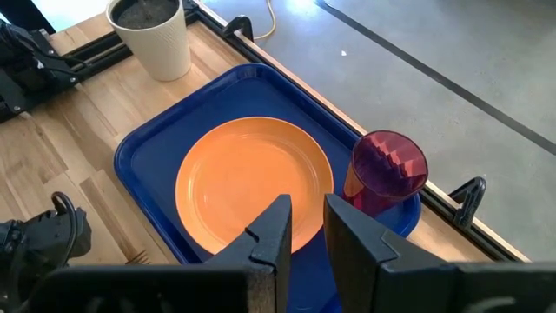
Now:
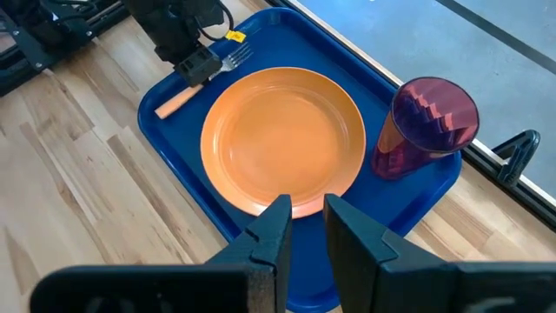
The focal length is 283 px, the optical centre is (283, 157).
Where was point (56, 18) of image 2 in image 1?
[40, 65]
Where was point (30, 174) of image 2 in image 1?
out of view
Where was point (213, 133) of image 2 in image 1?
[188, 178]
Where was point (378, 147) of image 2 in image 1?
[344, 191]
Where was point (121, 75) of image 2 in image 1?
[100, 119]
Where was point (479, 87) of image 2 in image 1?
[442, 134]
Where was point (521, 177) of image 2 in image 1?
[474, 220]
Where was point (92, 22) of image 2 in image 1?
[77, 69]
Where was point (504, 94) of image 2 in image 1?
[464, 141]
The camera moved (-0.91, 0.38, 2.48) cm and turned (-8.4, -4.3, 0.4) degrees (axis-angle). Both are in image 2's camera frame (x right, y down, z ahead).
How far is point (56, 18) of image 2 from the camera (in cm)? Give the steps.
Same point in image 1: (40, 65)
Lens distortion: small
Without the rotation = (40, 65) rotated by (8.4, 4.3, -0.4) degrees = (61, 25)
Shift in y = 25 - 18 = 7 px, too small to triangulate
Depth ≈ 50.5 cm
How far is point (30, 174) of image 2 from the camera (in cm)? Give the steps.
Same point in image 1: out of view, so can't triangulate
Depth ≈ 47.1 cm
